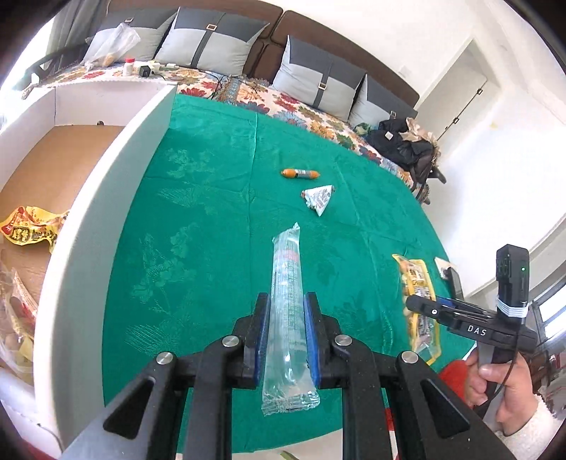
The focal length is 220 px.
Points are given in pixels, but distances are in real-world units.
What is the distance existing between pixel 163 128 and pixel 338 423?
50.9cm

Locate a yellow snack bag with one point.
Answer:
(30, 232)

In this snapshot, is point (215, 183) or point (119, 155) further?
point (215, 183)

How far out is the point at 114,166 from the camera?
0.460 ft

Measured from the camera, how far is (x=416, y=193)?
1.281 metres

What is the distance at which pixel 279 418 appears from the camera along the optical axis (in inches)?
6.73

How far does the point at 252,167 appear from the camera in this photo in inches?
15.13

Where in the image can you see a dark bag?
(407, 145)

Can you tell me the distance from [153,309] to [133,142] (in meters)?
0.176

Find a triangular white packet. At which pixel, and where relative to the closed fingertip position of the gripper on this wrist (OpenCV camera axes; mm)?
(318, 198), offset (59, -113, 245)

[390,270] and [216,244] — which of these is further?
[390,270]

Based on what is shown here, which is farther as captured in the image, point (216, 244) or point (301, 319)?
point (216, 244)

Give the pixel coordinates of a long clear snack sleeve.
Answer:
(287, 311)

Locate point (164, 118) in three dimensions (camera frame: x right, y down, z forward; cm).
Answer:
(-20.2, -20.9, 27.9)

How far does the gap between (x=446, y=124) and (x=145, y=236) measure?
2.875m

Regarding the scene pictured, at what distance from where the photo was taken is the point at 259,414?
0.546 feet

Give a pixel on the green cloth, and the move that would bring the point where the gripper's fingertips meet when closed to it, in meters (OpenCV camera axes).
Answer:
(212, 198), offset (-0.105, -0.099, 0.169)

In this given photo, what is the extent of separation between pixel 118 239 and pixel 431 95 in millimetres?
2925

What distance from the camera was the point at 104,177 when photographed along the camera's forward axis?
124 millimetres

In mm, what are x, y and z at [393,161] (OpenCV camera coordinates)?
(702, -529, 1220)

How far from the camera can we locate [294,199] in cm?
38.3

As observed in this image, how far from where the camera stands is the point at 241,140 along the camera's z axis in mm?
424

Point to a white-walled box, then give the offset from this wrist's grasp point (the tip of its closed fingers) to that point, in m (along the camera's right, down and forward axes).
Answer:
(106, 198), offset (-0.154, -0.073, 0.008)
